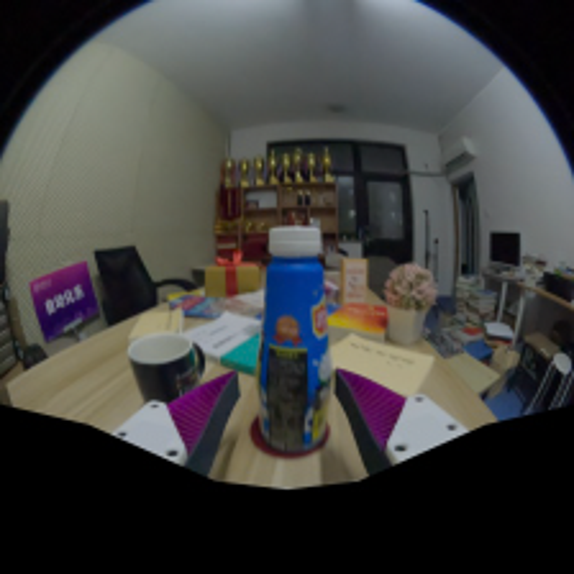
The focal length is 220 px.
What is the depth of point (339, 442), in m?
0.193
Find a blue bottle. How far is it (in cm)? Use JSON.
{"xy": [295, 388], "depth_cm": 15.5}
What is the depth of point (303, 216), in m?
3.208
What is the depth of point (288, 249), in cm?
15.2
